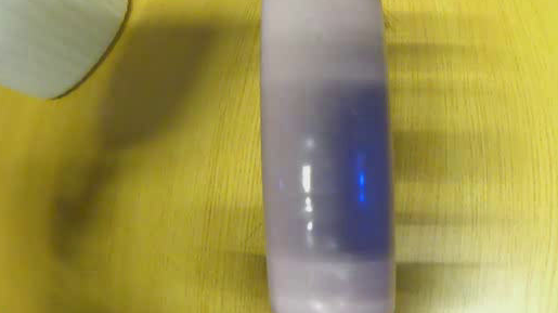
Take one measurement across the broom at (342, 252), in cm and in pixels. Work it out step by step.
Physical span: about 3.8 cm
Opposite edges: (266, 256), (393, 251)
Span in pixels = sqrt((393 - 266)^2 + (256 - 251)^2) = 127 px
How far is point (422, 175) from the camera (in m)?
0.208
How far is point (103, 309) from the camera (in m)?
0.252
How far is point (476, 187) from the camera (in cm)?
20.0
